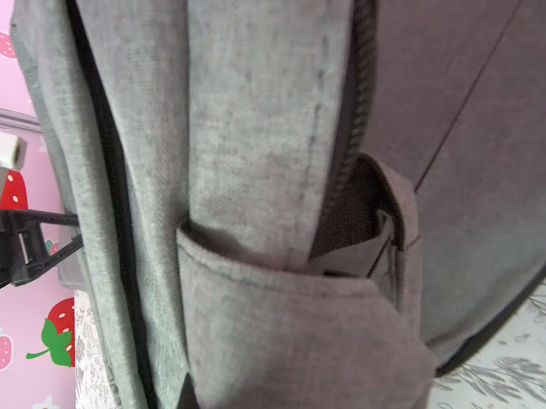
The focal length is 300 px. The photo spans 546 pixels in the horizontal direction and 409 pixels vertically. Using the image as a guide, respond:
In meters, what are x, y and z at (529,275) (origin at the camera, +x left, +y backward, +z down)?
(-0.130, -0.187, 0.036)

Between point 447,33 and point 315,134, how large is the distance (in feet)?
0.642

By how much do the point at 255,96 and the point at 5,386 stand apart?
883 mm

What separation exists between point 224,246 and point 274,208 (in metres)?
0.015

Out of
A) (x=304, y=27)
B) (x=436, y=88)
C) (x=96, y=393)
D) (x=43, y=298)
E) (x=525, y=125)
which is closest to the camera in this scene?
(x=304, y=27)

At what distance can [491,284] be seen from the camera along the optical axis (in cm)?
19.4

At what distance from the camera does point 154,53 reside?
61mm

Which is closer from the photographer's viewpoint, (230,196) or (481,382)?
(230,196)

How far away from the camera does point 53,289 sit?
66.7 cm

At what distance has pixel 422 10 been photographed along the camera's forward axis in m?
0.218

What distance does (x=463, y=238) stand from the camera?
0.199m

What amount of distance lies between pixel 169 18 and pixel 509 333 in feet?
0.810

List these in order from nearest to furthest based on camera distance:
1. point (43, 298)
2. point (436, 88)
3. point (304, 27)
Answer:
point (304, 27)
point (436, 88)
point (43, 298)

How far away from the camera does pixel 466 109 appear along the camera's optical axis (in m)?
0.202

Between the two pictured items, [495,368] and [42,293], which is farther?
[42,293]

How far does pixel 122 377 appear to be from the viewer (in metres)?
0.114

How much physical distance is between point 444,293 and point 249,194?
7.25 inches

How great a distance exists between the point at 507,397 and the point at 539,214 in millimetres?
108

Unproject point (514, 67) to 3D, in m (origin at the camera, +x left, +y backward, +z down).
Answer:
(-0.123, -0.192, -0.067)

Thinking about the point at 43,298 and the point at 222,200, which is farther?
the point at 43,298

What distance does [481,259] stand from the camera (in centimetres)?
19.5

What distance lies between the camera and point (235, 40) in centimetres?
5.7

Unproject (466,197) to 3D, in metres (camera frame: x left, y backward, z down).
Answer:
(-0.107, -0.198, -0.003)
